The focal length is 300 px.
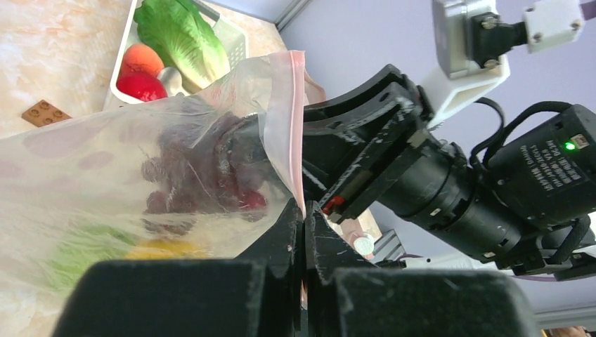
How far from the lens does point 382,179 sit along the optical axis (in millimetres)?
184

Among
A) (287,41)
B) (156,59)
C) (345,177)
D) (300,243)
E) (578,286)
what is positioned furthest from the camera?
(287,41)

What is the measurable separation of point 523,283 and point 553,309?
0.235ft

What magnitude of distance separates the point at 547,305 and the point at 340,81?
74.0 centimetres

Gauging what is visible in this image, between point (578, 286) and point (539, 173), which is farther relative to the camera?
point (578, 286)

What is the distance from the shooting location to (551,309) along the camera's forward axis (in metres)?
0.663

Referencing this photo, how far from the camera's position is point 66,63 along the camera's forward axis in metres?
0.427

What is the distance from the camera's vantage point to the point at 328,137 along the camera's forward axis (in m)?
0.188

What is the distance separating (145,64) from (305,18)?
0.610 m

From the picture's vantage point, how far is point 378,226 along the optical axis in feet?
2.924

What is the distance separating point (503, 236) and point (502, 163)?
0.181 ft

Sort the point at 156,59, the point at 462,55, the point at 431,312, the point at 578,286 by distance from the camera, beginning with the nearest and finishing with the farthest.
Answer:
the point at 431,312 < the point at 462,55 < the point at 156,59 < the point at 578,286

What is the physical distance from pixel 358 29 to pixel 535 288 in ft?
2.517

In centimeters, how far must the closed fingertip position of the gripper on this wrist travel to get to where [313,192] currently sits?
5.8

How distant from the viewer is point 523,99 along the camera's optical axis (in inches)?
24.64

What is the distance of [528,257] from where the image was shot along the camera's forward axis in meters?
0.222

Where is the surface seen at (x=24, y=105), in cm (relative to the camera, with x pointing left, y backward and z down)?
(34.0, -36.8, -7.7)

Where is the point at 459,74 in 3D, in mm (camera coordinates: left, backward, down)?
(-82, -159, -50)

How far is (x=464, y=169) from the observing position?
0.204m

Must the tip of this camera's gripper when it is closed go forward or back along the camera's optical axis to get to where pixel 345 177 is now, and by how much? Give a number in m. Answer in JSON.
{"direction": "forward", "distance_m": 0.041}

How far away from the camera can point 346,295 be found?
0.033 meters

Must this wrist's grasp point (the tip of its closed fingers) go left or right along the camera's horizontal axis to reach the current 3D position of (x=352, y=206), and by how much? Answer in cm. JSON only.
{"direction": "right", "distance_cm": 3.2}

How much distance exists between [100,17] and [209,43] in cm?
17.9

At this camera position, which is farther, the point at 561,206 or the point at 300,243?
the point at 561,206

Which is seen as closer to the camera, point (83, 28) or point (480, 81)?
point (480, 81)

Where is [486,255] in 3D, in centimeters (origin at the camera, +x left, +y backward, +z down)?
(-13.3, -21.8, 6.3)

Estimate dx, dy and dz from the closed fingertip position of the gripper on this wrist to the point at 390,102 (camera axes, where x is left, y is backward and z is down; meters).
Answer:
(-0.048, -0.017, -0.056)
